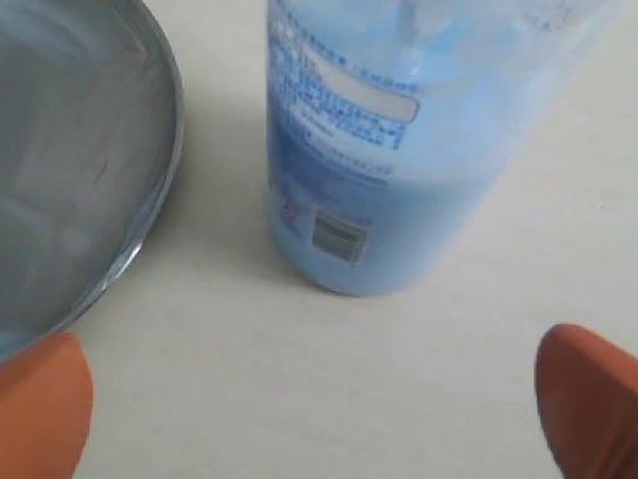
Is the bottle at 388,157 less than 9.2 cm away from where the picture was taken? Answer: No
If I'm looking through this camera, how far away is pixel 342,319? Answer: 26.3 cm
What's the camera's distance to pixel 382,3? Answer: 12.3 cm
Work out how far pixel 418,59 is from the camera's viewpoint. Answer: 13.0 cm
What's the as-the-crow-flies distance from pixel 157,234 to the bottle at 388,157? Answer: 14.9 cm
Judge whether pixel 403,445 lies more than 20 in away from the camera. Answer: No
